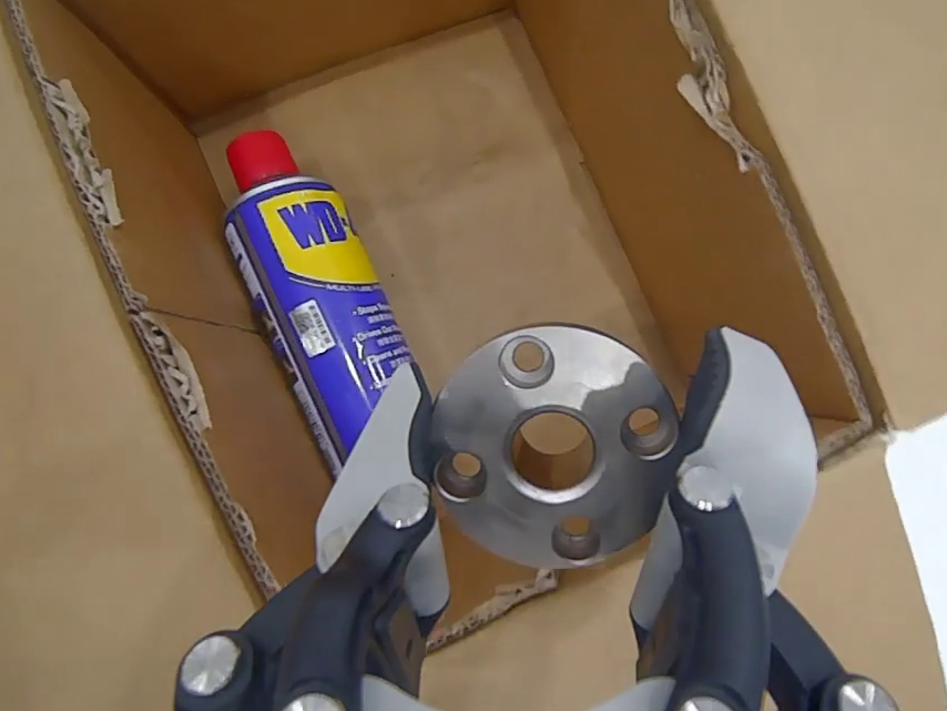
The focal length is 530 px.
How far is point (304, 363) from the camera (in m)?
0.263
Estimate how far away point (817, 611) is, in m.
0.204
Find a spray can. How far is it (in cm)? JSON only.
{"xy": [319, 293], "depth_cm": 26.2}
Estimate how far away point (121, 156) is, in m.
0.202
